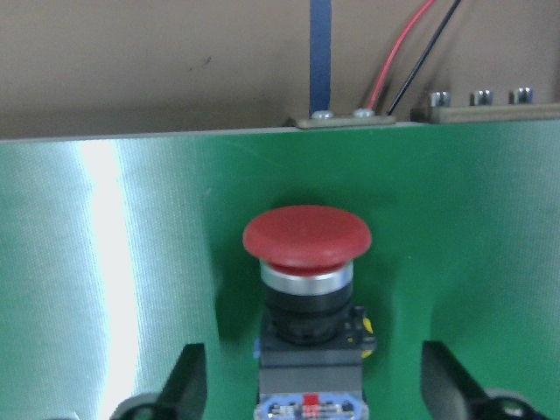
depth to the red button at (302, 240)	0.12 m.
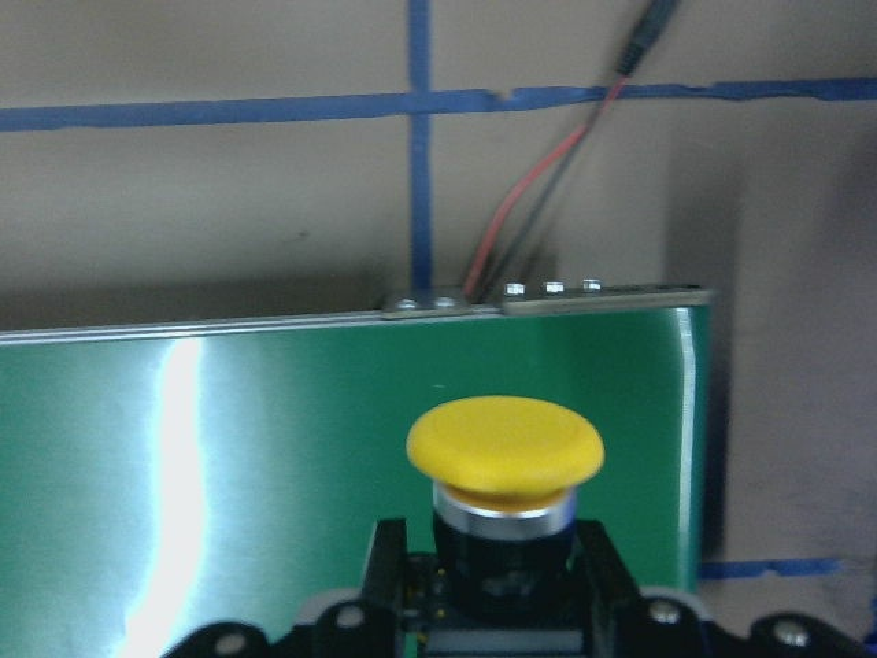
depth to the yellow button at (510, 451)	0.13 m.
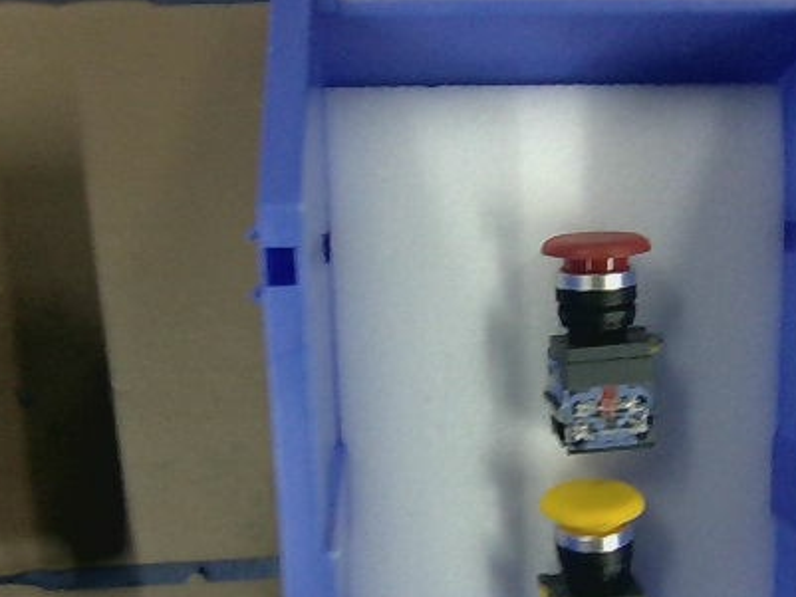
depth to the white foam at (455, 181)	0.34 m.
